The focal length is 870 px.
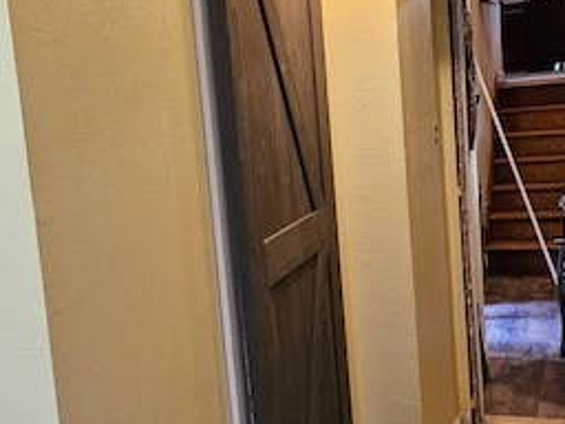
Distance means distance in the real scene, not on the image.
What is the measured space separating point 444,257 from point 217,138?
67.8 inches

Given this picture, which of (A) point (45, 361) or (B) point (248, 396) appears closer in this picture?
(A) point (45, 361)

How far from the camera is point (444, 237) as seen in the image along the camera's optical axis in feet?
11.3

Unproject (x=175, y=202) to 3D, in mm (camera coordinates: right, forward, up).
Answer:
(-220, 1769, 20)

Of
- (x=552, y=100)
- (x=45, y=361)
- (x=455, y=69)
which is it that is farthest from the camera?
(x=552, y=100)

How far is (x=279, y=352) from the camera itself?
215cm

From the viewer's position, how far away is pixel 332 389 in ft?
8.39

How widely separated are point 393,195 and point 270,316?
35.0 inches

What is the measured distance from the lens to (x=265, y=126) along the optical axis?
210 cm

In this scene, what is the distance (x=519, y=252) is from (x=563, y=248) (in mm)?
1651

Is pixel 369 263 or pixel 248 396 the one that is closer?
pixel 248 396

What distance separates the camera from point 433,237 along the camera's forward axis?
10.7 feet

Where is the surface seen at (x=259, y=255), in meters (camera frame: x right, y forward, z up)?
(-0.06, 2.01, -0.10)

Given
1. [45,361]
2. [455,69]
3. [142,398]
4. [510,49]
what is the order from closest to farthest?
[45,361] < [142,398] < [455,69] < [510,49]

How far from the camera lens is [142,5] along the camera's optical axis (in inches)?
65.8

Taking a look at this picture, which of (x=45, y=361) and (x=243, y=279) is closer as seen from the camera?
(x=45, y=361)

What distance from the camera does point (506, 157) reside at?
6683mm

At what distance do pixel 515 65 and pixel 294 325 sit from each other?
25.8 feet

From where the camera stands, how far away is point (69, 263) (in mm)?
1375

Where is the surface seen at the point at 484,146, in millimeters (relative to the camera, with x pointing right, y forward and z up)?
(1392, 6281, 453)

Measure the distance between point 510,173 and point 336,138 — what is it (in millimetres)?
4159

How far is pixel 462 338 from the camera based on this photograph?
11.9 ft

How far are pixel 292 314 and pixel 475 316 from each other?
1.67 m
